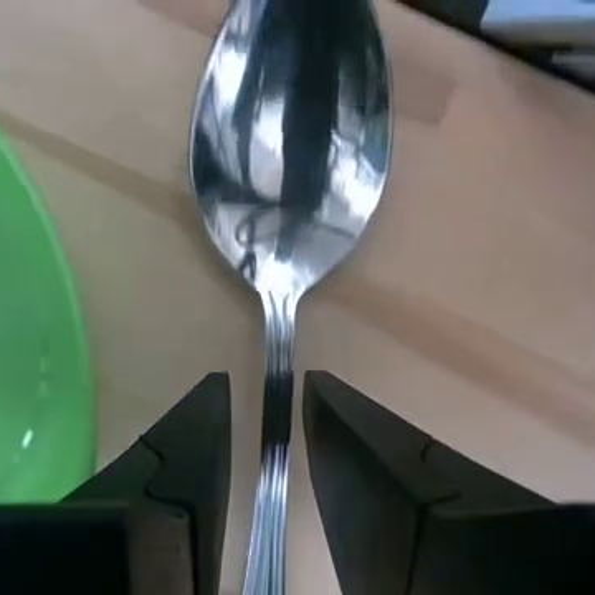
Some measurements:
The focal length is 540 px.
how far away is the metal spoon at x=283, y=149 from the camera in this shot Roughly 105 millimetres
Aligning with the metal spoon at x=283, y=149. Lateral correction? Vertical correction? 1 millimetre to the right, 48 millimetres up
